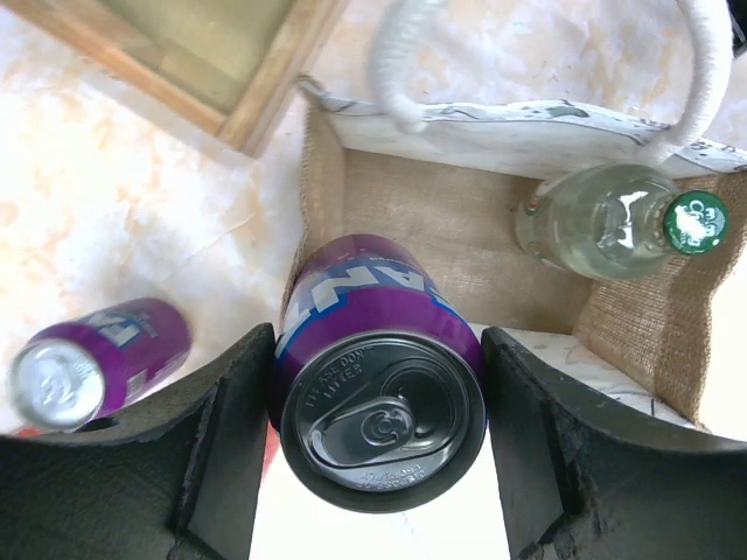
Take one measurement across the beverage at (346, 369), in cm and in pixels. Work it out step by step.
Physical span: about 5.5 cm
Opposite edges: (275, 358), (479, 392)
Span in the image = sqrt((479 - 275)^2 + (392 - 358)^2) = 207 px
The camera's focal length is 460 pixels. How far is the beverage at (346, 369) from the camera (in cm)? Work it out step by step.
Depth = focal length * physical span / span in the image = 460 * 5.5 / 207 = 12.2 cm
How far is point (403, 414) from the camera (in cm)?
11.6
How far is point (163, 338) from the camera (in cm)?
31.5
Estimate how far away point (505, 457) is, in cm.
11.6
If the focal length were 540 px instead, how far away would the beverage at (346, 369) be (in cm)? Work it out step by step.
Depth = focal length * physical span / span in the image = 540 * 5.5 / 207 = 14.3 cm
